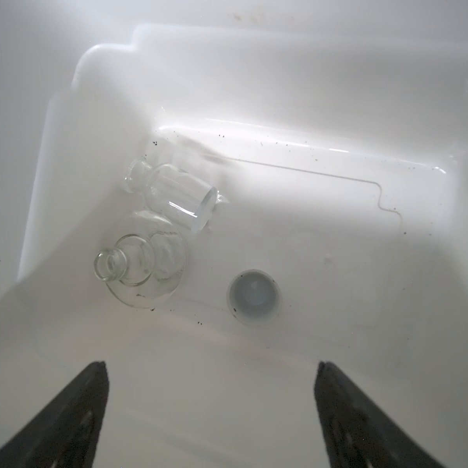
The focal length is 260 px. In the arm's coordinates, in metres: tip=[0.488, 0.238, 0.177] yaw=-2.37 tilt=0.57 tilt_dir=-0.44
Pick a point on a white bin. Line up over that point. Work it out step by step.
White bin: at (388, 130)
Where the gripper would land: (242, 303)
Gap right in the picture ≈ 0.109 m
Gap up in the picture ≈ 0.124 m
Picture right, in the arm's axes = (cos(yaw), sin(yaw)) = (cos(-2.37), sin(-2.37)) = (-0.717, -0.697)
Picture up, in the arm's axes = (-sin(yaw), cos(yaw)) = (0.697, -0.717)
Move = gap right · picture right + gap up · picture up = 0.109 · (-0.717, -0.697) + 0.124 · (0.697, -0.717) = (0.008, -0.165) m
New position = tip + move = (0.488, 0.238) + (0.008, -0.165) = (0.496, 0.073) m
Distance to move = √(0.008² + (-0.165)²) = 0.165 m
Already lined up (within 0.02 m)? 0.165 ≥ 0.02, so no
